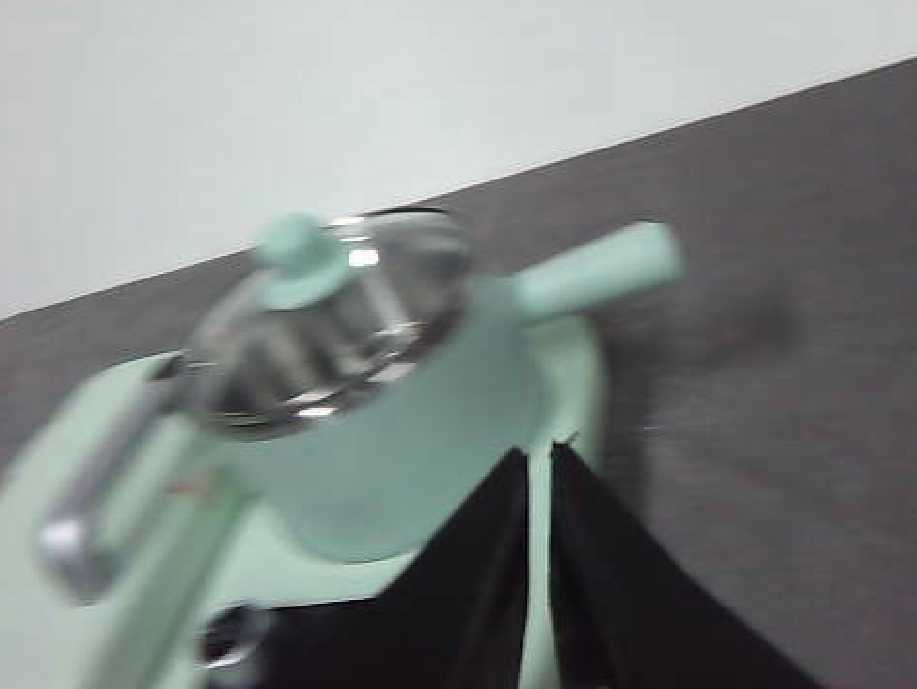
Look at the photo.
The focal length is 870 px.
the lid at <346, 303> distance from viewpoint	40.6 centimetres
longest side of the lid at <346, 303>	15.1 centimetres
